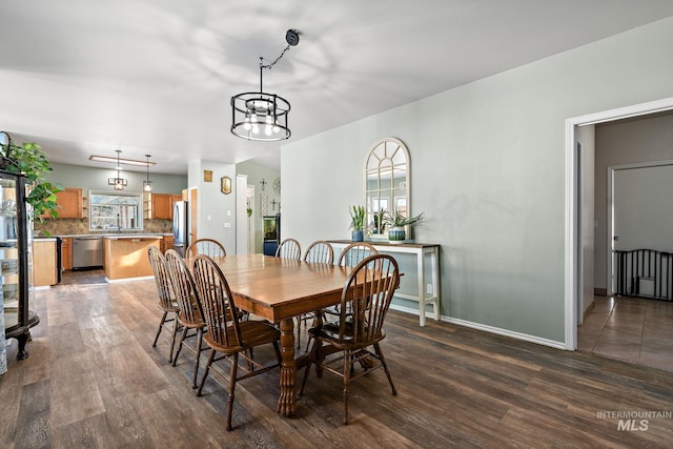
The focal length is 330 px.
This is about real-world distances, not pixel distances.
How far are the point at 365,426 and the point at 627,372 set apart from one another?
2014 mm

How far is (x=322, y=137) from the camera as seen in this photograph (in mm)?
5027

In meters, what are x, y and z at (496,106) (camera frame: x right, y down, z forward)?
(1.56, -1.14, 3.17)

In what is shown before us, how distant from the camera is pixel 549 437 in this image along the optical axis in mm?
1664

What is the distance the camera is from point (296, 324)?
345cm

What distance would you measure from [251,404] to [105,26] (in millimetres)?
2763

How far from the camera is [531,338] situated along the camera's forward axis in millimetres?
2959

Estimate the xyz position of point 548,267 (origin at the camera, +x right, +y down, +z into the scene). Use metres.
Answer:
(1.86, 0.38, 2.86)

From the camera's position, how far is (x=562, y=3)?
215cm

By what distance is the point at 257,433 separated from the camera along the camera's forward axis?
172cm

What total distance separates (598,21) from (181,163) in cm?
747

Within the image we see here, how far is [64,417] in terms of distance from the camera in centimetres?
186

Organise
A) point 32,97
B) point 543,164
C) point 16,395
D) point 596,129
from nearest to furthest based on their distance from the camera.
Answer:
point 16,395 < point 543,164 < point 32,97 < point 596,129

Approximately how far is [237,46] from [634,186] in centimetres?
562

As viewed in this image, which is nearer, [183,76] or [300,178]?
[183,76]

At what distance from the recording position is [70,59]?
9.09ft

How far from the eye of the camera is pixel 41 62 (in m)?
2.81

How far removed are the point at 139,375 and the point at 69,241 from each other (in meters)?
6.78

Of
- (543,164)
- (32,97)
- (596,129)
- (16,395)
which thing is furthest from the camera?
(596,129)

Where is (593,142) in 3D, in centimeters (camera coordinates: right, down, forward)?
(345, -110, 438)

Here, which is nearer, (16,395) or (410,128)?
(16,395)

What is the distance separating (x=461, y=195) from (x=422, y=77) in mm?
1253

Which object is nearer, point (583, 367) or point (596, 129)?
point (583, 367)
